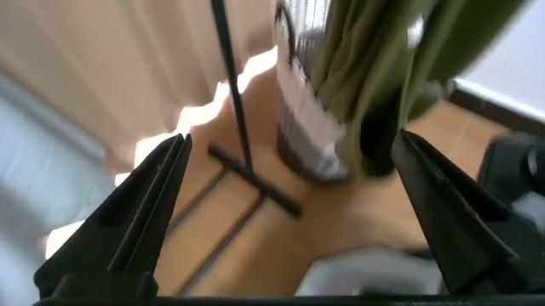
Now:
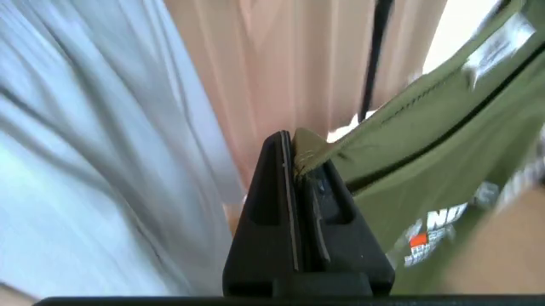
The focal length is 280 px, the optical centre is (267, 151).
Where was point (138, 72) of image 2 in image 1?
out of view
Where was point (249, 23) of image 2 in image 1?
out of view
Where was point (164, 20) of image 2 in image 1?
out of view
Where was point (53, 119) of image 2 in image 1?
out of view
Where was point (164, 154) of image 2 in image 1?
out of view
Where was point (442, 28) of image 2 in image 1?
out of view
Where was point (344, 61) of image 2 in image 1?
out of view
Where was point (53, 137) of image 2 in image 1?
out of view
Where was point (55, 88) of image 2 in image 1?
out of view
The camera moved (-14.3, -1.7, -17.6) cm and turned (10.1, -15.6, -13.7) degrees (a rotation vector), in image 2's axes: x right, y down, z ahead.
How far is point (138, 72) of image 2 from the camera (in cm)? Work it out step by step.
Same point in image 1: out of view, so can't triangulate
Estimated depth: about 33.5 cm
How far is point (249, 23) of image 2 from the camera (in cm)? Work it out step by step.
Same point in image 1: out of view, so can't triangulate
Estimated depth: about 71.7 cm
